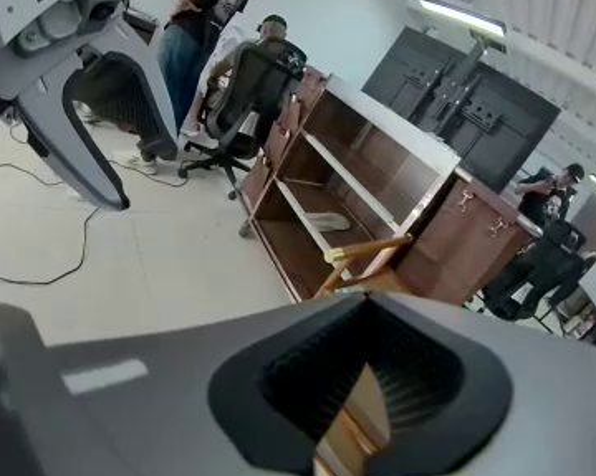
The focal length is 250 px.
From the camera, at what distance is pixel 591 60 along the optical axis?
0.894 metres

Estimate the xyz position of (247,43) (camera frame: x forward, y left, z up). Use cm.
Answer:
(116.6, 35.3, 104.9)

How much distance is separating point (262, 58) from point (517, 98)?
1.476 m

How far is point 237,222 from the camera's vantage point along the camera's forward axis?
1.619 m

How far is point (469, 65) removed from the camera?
0.886 metres

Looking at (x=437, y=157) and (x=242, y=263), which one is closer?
(x=437, y=157)

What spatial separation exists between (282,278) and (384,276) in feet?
1.939

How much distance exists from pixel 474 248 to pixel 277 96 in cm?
137.2

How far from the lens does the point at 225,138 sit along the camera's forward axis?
1503mm

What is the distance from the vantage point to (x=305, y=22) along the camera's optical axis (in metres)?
2.163

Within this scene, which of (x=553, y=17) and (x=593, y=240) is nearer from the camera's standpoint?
(x=553, y=17)

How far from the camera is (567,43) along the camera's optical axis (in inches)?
39.18

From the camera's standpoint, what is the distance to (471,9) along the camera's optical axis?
1631 millimetres

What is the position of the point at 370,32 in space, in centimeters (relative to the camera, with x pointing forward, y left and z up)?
(250.2, -82.5, 272.7)

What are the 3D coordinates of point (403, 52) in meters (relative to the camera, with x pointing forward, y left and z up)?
(1.203, -0.626, 1.182)

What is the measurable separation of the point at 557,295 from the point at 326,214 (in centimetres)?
414.3

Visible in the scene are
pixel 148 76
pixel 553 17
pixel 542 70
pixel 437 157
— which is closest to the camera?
pixel 148 76

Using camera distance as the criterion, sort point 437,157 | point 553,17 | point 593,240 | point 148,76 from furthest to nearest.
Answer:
point 593,240 > point 553,17 > point 437,157 > point 148,76

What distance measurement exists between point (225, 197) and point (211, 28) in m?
1.039

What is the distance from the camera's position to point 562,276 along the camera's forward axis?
3.578 feet

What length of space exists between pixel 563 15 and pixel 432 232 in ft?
8.315

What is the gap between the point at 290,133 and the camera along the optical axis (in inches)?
45.77
